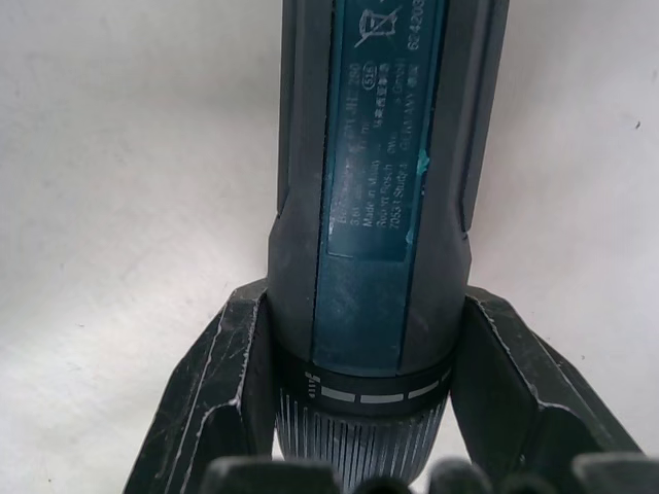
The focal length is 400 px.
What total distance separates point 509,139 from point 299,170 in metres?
0.048

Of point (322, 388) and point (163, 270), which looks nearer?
point (322, 388)

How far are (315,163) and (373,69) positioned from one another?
0.052ft

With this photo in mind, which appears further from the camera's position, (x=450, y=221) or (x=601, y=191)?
(x=601, y=191)

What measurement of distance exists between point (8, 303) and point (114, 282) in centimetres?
2.8

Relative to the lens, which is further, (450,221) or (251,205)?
(251,205)

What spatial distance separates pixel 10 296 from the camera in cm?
9.8

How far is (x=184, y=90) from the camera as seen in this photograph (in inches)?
3.14

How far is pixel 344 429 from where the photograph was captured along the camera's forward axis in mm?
75

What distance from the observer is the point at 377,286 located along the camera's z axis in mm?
65

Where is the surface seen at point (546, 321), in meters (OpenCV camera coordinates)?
(0.053, 0.018, 0.100)

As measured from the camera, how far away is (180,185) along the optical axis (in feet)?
0.287

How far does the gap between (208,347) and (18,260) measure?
62mm

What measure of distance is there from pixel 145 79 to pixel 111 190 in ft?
0.084

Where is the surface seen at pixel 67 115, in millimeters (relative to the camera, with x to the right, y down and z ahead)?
(-55, -28, 82)

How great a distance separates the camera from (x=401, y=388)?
7.2 cm

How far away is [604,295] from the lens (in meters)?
0.097

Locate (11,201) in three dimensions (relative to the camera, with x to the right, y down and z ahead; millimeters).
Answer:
(-72, -11, 89)

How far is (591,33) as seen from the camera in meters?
0.076

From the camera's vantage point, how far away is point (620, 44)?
0.077m
